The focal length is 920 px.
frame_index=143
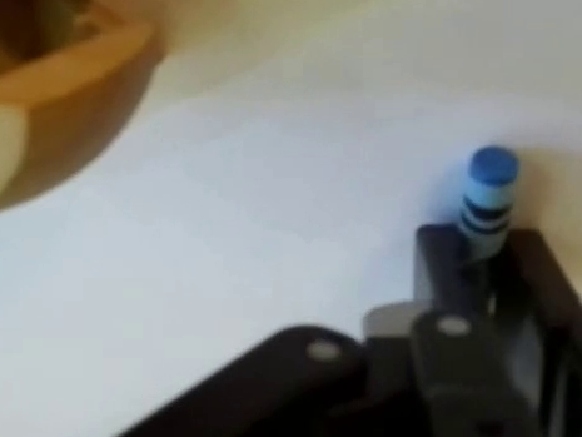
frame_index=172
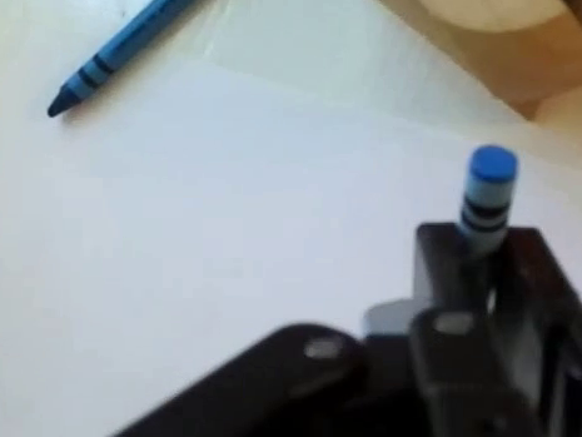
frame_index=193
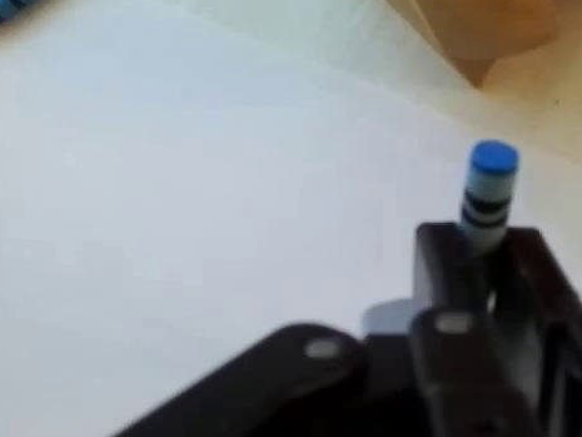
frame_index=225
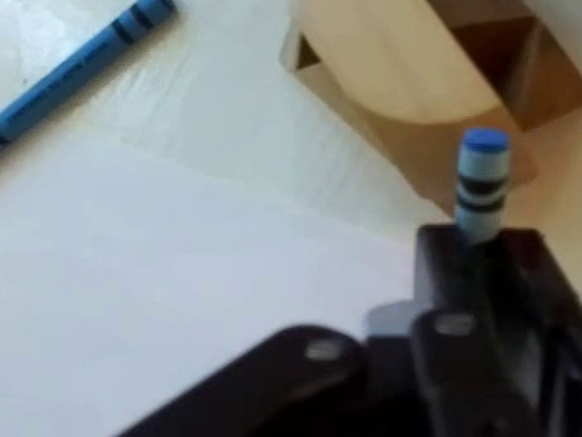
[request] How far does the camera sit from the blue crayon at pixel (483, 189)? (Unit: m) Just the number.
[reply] 0.154
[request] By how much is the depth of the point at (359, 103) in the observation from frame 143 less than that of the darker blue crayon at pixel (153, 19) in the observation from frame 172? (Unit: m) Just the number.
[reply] 0.121
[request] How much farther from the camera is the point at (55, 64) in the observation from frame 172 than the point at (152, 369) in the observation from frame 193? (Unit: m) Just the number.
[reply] 0.056
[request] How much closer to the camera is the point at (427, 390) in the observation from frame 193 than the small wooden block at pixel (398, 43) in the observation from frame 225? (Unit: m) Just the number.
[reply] 0.069
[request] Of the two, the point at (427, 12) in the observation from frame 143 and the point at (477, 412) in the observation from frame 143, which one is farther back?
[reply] point at (427, 12) in the observation from frame 143
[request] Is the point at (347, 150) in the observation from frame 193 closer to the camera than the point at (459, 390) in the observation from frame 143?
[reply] No.
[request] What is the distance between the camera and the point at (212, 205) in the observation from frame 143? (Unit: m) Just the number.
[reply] 0.174
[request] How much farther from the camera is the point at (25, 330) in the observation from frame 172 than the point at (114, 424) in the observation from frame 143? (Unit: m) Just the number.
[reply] 0.059
